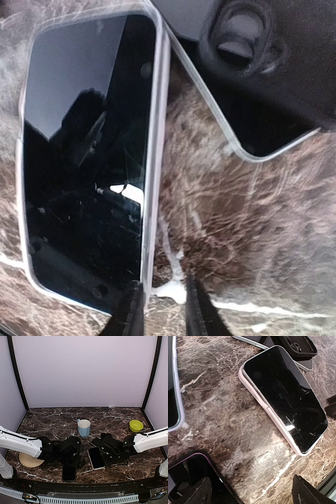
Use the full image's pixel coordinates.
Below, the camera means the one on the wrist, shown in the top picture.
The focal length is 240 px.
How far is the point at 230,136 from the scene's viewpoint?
0.099 metres

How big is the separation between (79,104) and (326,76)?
0.112 m

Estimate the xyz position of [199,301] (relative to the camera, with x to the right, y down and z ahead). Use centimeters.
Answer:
(1.1, 4.6, 7.3)

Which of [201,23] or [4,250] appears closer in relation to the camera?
[201,23]

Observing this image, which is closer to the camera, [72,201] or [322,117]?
[322,117]

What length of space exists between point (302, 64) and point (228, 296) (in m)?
0.121

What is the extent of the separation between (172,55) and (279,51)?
0.165ft

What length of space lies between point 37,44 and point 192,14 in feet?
0.270

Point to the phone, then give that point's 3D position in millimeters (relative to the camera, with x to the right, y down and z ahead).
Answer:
[83, 161], at (-37, -3, 102)

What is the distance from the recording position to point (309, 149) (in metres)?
0.103

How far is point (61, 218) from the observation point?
0.353ft

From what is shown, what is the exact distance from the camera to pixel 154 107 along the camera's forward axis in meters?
0.095

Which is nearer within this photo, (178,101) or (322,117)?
(322,117)

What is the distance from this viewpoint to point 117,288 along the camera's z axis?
0.351ft

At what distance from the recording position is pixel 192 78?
107 mm

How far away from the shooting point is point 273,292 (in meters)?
0.111

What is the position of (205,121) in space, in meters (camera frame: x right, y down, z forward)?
(0.017, -0.021, 0.109)

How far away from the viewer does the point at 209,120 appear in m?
0.109
